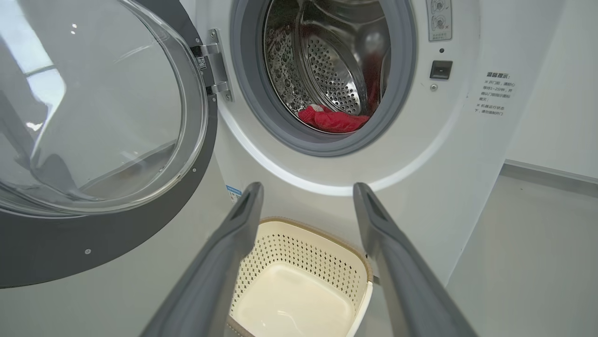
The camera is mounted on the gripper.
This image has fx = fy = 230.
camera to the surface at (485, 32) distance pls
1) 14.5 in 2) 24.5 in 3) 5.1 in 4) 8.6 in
4
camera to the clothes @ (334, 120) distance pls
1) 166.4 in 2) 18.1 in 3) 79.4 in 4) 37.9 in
2
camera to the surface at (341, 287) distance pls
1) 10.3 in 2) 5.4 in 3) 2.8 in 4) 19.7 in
4
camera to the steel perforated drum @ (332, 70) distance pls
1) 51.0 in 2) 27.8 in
2
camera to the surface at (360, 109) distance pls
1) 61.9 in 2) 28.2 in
2
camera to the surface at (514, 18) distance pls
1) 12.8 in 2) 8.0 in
2
